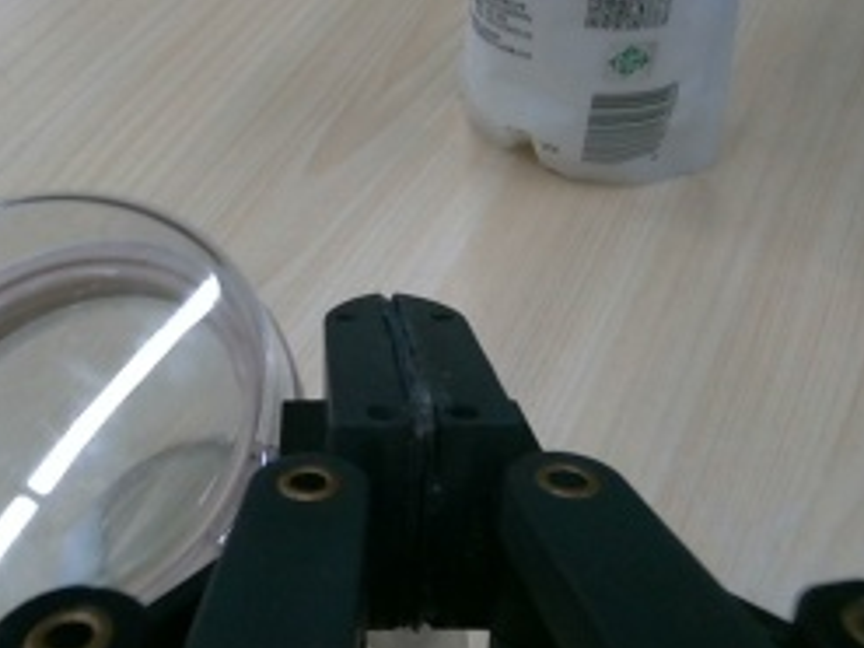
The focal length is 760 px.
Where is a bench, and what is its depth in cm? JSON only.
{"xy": [113, 78], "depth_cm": 32.4}
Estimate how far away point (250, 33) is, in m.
0.33
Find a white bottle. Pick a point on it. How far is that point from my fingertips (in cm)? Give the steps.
Where the fingertips would meet: pixel (393, 355), depth ≈ 11.4 cm
White bottle: pixel (603, 33), depth ≈ 20.1 cm
Forward = object depth - fingertip depth = 20.1 - 11.4 = 8.7 cm
Right of the fingertips ≈ 6.3 cm
Down from the fingertips ≈ -8.0 cm
Straight-line distance = sqrt(forward^2 + right^2 + down^2) = sqrt(8.7^2 + 6.3^2 + (-8.0)^2) = 13.4 cm
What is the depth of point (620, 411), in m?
0.21
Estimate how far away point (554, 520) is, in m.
0.07
